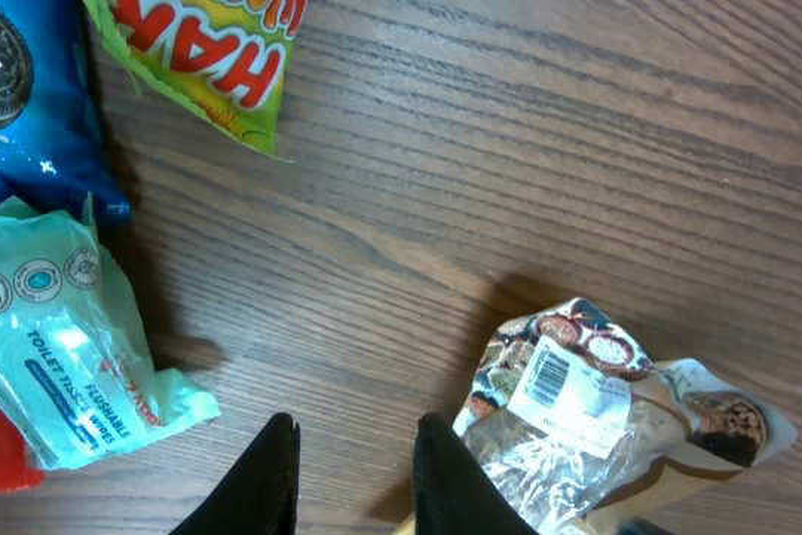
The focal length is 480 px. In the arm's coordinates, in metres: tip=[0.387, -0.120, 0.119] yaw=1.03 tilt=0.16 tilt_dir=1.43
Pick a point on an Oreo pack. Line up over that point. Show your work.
Oreo pack: at (11, 116)
Spot straight below the gripper: (307, 234)
Gap right in the picture ≈ -0.091 m
Gap up in the picture ≈ 0.054 m
Picture right, in the arm's axes = (cos(yaw), sin(yaw)) = (cos(1.03), sin(1.03)) = (0.515, 0.857)
Picture up, in the arm's axes = (-sin(yaw), cos(yaw)) = (-0.857, 0.515)
Move = gap right × picture right + gap up × picture up = -0.091 × (0.515, 0.857) + 0.054 × (-0.857, 0.515) = (-0.093, -0.050) m
Goal = tip + move = (0.387, -0.120) + (-0.093, -0.050) = (0.294, -0.170) m
Distance to move = √((-0.093)² + (-0.050)²) = 0.106 m
Lined up before the move (within 0.02 m)? 0.106 ≥ 0.02, so no
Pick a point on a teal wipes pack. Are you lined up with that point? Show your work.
Teal wipes pack: at (20, 281)
Spot straight below the gripper: (307, 234)
Gap right in the picture ≈ -0.096 m
Gap up in the picture ≈ 0.004 m
Picture right, in the arm's axes = (cos(yaw), sin(yaw)) = (cos(1.03), sin(1.03)) = (0.515, 0.857)
Picture up, in the arm's axes = (-sin(yaw), cos(yaw)) = (-0.857, 0.515)
Move = gap right × picture right + gap up × picture up = -0.096 × (0.515, 0.857) + 0.004 × (-0.857, 0.515) = (-0.053, -0.080) m
Goal = tip + move = (0.387, -0.120) + (-0.053, -0.080) = (0.334, -0.200) m
Distance to move = √((-0.053)² + (-0.080)²) = 0.096 m
Lined up (within 0.02 m)? 0.096 ≥ 0.02, so no
